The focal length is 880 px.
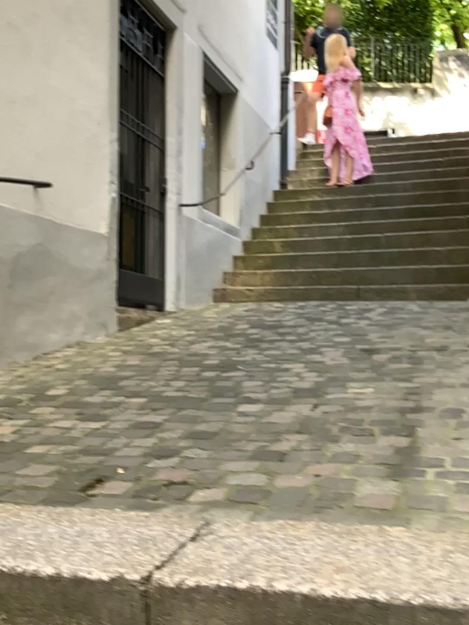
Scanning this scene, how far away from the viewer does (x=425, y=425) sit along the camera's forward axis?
101 inches

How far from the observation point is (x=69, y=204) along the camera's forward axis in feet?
15.5

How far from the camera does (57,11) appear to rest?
4.59 m

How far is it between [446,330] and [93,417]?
89.4 inches

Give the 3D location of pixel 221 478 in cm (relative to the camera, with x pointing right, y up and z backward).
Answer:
(-3, -40, -211)

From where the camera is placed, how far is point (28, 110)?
14.2ft

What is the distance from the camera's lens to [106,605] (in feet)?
4.91

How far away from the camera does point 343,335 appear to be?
4617 millimetres

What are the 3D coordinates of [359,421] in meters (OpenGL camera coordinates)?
(0.38, -0.33, -2.66)

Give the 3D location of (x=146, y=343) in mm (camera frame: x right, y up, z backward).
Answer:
(-458, -162, -4637)

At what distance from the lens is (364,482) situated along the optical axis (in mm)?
2013

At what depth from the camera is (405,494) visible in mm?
1898

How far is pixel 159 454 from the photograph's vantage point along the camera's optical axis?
2379 mm

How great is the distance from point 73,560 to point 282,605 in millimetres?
408
